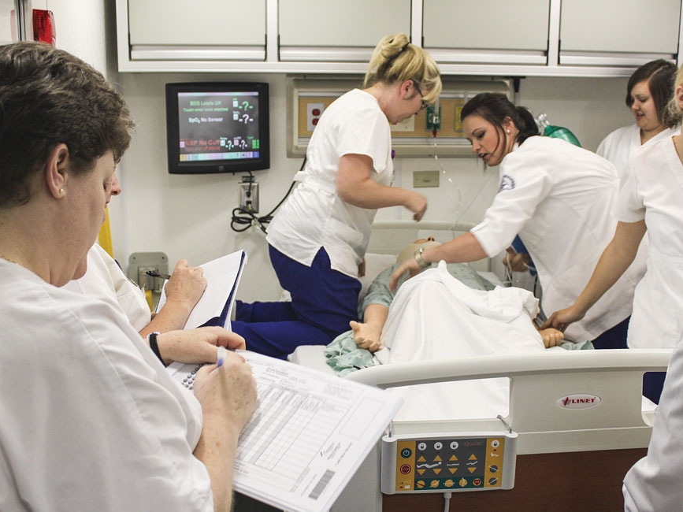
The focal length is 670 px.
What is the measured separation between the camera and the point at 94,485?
2.44 ft

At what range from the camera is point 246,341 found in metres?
2.52

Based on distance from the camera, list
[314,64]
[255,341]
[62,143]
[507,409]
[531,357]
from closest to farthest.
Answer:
1. [62,143]
2. [531,357]
3. [507,409]
4. [255,341]
5. [314,64]

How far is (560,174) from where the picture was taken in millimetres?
2352

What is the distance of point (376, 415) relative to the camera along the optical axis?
1026mm

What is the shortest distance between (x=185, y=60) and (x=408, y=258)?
1311 millimetres

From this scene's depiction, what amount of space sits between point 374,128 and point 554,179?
0.66 meters

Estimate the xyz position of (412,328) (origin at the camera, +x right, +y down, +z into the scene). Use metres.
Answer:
(0.23, 0.24, 2.16)

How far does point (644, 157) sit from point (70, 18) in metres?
2.02

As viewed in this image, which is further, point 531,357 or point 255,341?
point 255,341

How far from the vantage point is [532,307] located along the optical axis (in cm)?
232

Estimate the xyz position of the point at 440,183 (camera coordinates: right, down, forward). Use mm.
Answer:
(534, -388, 3606)

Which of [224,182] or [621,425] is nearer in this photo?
[621,425]

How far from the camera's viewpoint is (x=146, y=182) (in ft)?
11.0

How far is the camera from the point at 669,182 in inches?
72.2

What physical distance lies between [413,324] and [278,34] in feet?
5.02

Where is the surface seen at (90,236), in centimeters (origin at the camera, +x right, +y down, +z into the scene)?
(-32, -2, 85)

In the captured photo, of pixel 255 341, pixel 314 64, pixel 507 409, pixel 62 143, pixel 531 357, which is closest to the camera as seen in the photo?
pixel 62 143

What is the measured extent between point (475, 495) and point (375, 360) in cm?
79

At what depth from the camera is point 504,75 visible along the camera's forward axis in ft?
10.4

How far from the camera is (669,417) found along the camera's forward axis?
93 centimetres

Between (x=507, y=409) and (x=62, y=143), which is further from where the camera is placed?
(x=507, y=409)

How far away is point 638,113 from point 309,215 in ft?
5.43
